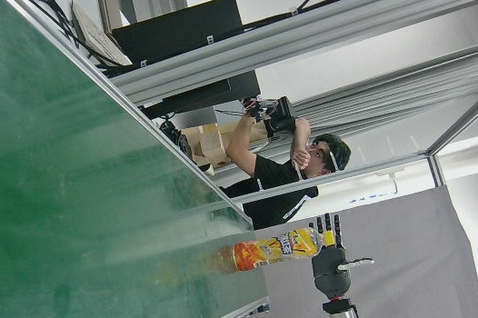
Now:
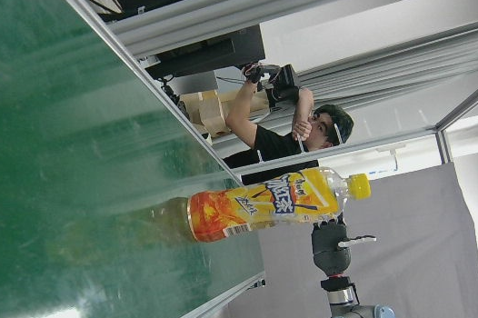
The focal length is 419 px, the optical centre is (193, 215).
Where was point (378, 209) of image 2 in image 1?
[374, 234]
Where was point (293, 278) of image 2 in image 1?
[297, 303]
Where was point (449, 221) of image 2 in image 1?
[442, 242]
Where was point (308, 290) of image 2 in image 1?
[311, 313]
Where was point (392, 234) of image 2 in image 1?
[388, 257]
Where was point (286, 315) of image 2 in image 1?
out of view
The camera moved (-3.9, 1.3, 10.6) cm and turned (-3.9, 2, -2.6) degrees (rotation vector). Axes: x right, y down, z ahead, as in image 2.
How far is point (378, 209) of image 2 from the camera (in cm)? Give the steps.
Match in image 1: (374, 234)
Lens distortion: small
With the camera's turn undone = (374, 234) rotated by (3.9, -2, 2.6) degrees = (356, 213)
Parallax in x = 356 - 378 = -22 px
Pixels from centre = 356 - 193 = 163 px
Depth = (focal length * move right - pixels from centre * move ahead) / parallax = (419 * (-3.9) - 163 * 10.6) / (-22) = (-1634.1 - 1727.8) / (-22) = -3361.9 / (-22) = 152.8 cm
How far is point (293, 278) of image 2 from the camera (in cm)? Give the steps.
Match in image 1: (297, 303)
Lens distortion: small
With the camera's turn undone = (297, 303) rotated by (3.9, -2, 2.6) degrees = (277, 277)
Parallax in x = 277 - 293 = -16 px
Pixels from centre = 277 - 193 = 84 px
Depth = (focal length * move right - pixels from centre * move ahead) / parallax = (419 * (-3.9) - 84 * 10.6) / (-16) = (-1634.1 - 890.4) / (-16) = -2524.5 / (-16) = 157.8 cm
